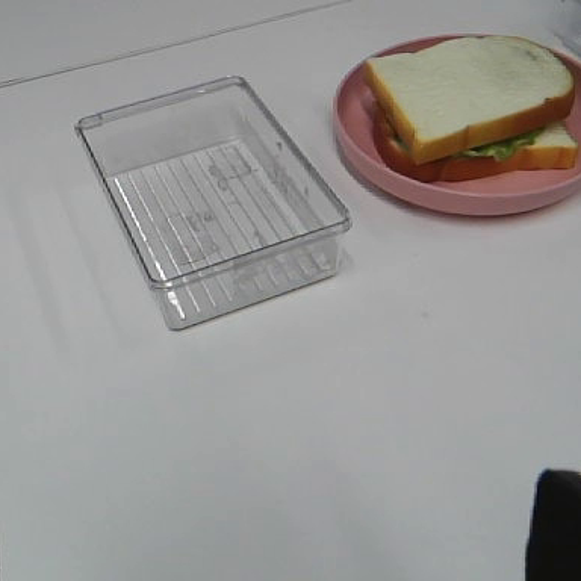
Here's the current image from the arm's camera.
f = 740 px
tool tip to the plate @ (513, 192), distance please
about 0.440 metres

